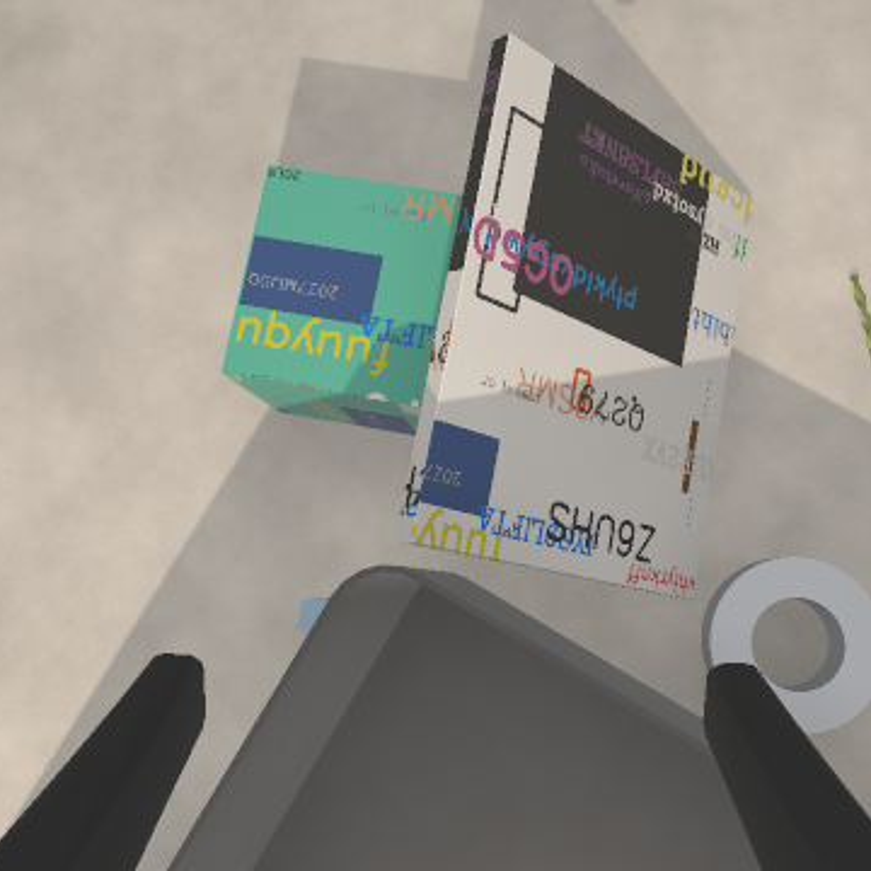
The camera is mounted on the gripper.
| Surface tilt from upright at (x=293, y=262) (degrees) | 90° |
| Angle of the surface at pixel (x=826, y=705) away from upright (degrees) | 90° |
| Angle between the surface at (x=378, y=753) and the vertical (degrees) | 90° |
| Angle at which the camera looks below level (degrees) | 80° |
